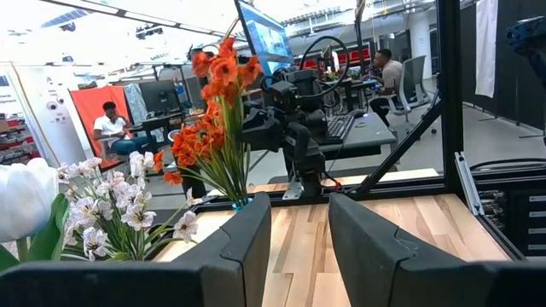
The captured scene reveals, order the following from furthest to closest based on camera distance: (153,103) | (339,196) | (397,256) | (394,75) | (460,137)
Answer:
(153,103) → (394,75) → (460,137) → (339,196) → (397,256)

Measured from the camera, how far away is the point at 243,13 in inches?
39.84

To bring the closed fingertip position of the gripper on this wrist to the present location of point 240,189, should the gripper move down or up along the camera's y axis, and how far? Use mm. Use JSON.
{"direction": "down", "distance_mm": 49}

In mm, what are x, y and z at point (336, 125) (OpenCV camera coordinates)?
(280, -139, 1271)

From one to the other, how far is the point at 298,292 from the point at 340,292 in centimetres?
7.2

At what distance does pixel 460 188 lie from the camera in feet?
2.168

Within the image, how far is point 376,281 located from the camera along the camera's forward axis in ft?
0.220

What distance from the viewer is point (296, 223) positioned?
0.701 meters

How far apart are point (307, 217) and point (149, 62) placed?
5.336m

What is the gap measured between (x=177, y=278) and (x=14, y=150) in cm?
637.8

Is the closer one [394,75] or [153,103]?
[394,75]

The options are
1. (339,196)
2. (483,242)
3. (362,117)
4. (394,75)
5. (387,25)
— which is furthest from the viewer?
(387,25)

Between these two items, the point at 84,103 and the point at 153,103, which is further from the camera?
the point at 84,103

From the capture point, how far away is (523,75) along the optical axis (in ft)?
10.991

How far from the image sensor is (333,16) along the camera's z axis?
4.824 metres

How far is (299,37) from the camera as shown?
16.103 ft

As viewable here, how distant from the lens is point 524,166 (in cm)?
70.5

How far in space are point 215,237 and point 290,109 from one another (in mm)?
466

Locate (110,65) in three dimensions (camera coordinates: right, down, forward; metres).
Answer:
(-3.015, -1.661, 5.004)

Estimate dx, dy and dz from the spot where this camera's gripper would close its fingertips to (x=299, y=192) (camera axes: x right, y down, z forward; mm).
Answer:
(62, 88, 710)

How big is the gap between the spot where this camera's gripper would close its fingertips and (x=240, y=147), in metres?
0.430

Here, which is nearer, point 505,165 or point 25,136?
point 505,165

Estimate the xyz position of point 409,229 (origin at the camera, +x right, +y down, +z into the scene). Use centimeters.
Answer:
(28.4, 15.6, 58.1)

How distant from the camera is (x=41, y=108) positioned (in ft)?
15.750

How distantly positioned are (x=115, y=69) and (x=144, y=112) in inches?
67.04

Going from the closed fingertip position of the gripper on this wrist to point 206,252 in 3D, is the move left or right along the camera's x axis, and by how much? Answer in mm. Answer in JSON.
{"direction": "left", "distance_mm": 26}

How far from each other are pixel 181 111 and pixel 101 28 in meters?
2.216
